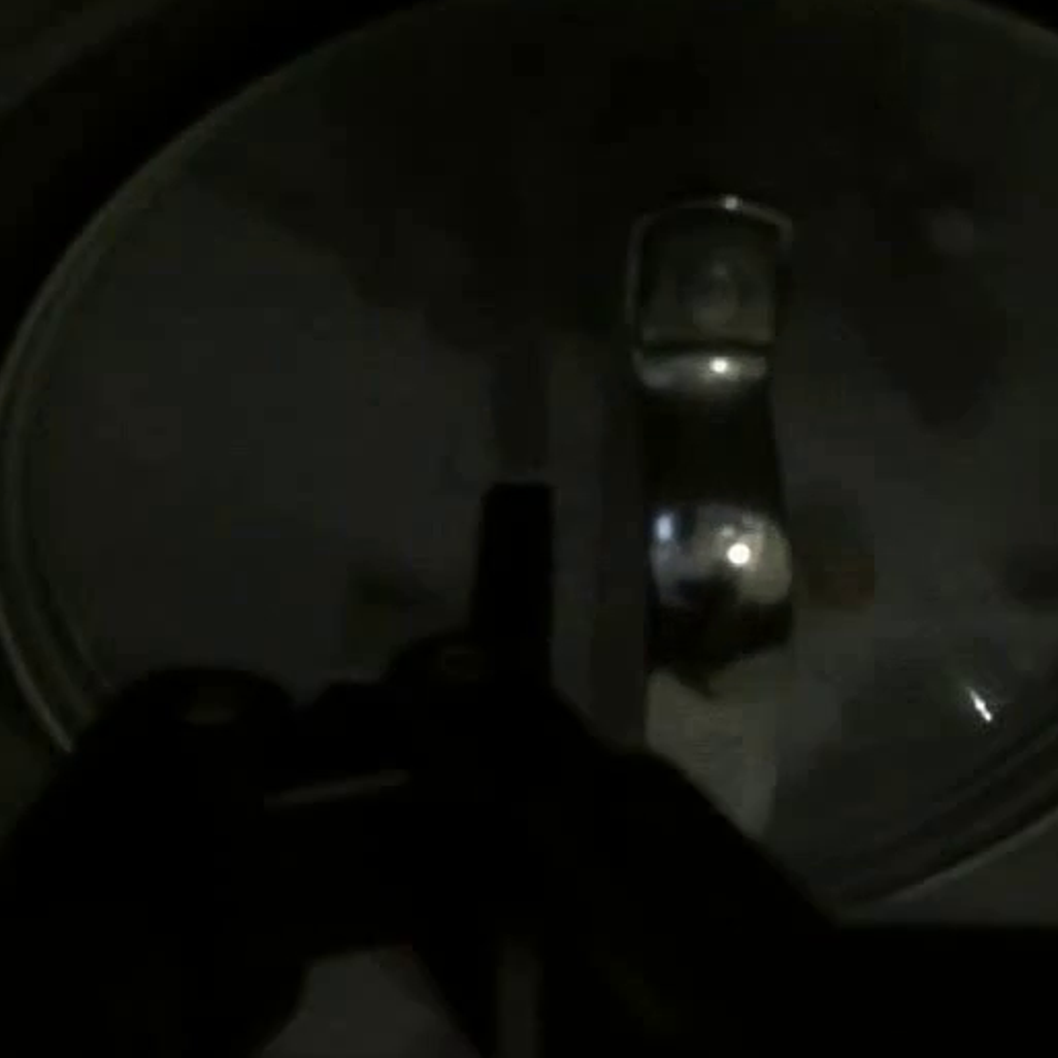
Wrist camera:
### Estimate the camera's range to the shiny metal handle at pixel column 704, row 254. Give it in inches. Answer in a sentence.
The range from the camera to the shiny metal handle at pixel column 704, row 254 is 6 inches.

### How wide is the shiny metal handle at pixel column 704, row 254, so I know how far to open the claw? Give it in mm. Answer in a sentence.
The width of the shiny metal handle at pixel column 704, row 254 is 14 millimeters.

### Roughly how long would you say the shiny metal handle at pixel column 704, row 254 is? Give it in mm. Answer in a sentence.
The real-world length of the shiny metal handle at pixel column 704, row 254 comes to approximately 49 millimeters.

